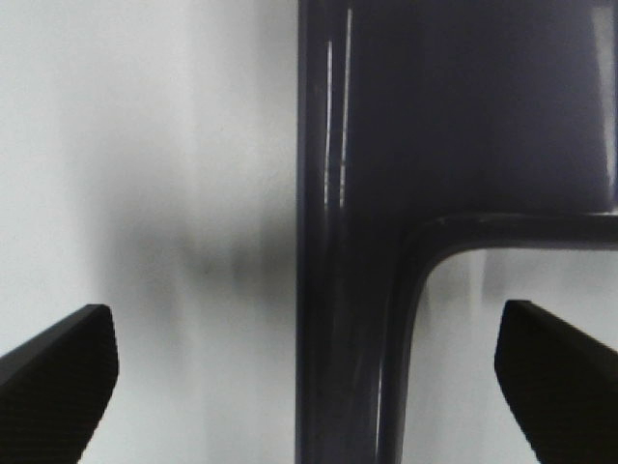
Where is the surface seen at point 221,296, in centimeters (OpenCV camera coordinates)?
(-2.7, 2.7, 15.1)

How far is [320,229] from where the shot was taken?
14.5 cm

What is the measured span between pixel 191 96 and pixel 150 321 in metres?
0.073

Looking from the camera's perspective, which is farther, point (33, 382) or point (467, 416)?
point (467, 416)

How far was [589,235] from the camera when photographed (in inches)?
5.45

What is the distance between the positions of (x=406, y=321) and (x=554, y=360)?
0.056 meters

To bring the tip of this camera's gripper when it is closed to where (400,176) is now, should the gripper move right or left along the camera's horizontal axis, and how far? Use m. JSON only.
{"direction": "right", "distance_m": 0.027}

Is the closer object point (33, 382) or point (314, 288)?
point (33, 382)

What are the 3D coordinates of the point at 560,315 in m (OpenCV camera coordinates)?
(0.077, 0.032, 0.147)

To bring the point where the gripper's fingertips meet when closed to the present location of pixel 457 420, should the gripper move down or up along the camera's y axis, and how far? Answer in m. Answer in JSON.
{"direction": "down", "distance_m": 0.037}

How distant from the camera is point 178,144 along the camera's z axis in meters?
0.141

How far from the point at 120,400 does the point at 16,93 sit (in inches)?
4.12

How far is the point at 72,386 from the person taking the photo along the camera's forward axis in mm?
99

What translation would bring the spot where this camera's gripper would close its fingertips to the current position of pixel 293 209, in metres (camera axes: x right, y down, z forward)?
(-0.004, -0.032, 0.022)

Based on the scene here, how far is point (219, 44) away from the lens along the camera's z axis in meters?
0.134

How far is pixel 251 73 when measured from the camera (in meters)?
0.134

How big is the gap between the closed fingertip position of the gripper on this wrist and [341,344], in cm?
3.6

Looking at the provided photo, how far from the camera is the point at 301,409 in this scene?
0.161 metres

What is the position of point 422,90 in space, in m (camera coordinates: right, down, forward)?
(0.032, -0.033, 0.132)

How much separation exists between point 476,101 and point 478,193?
2.6cm

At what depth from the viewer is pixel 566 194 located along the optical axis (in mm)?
137

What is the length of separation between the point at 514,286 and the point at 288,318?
7.0 cm

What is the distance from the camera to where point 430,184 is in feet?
0.455

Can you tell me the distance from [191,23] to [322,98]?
0.041m
